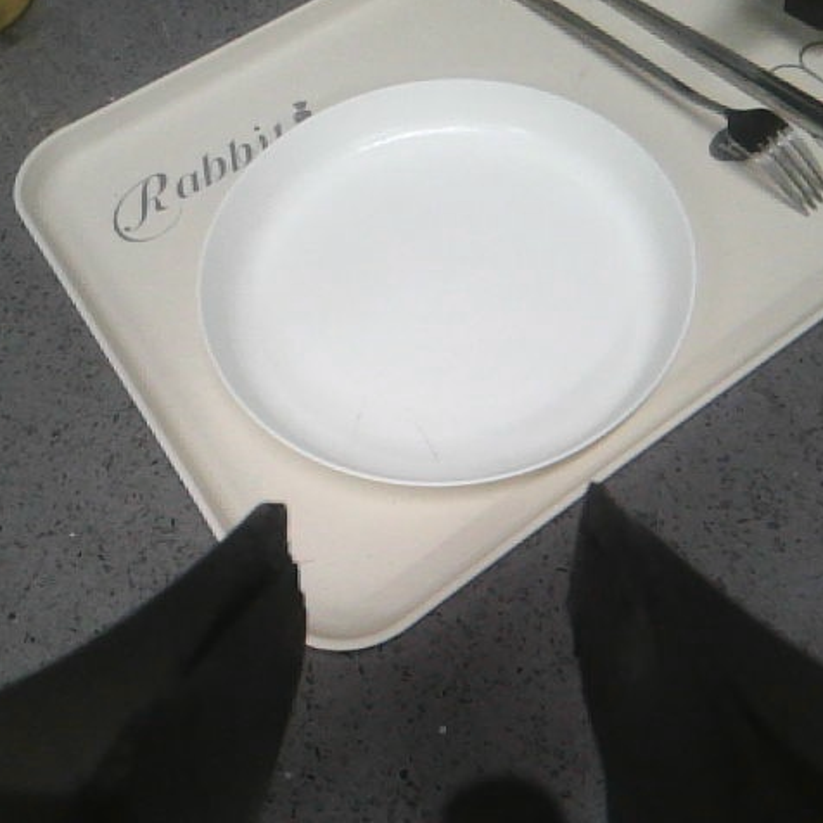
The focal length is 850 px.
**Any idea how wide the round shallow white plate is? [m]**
0.182 metres

